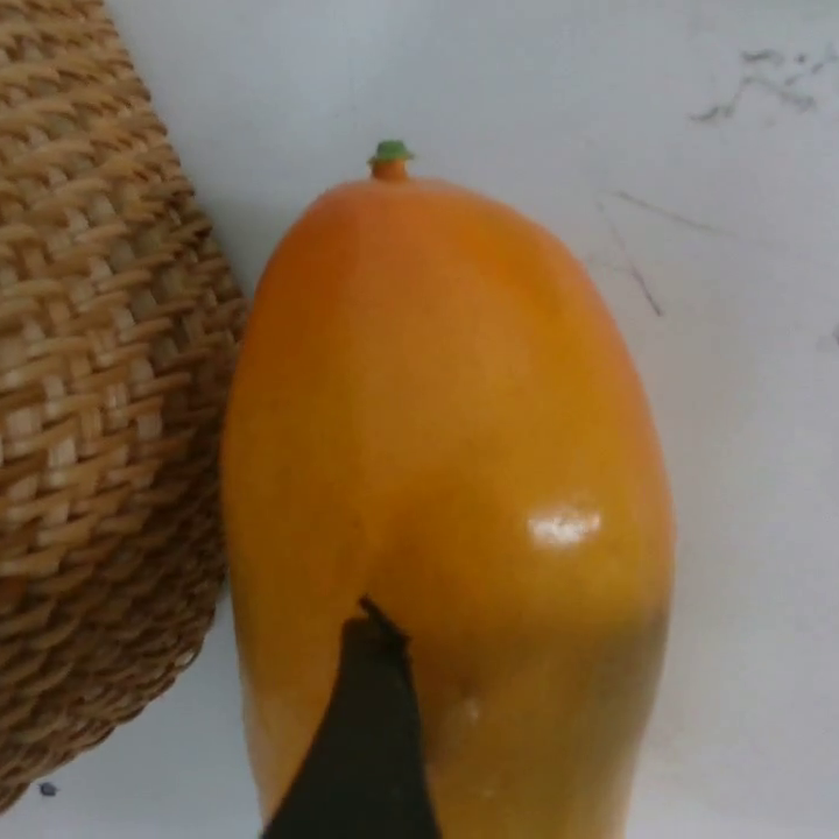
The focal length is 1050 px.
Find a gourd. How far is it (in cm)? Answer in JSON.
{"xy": [445, 493], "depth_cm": 11.5}
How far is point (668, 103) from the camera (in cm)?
15.9
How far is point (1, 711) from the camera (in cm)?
12.7
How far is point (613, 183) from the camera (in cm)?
16.3
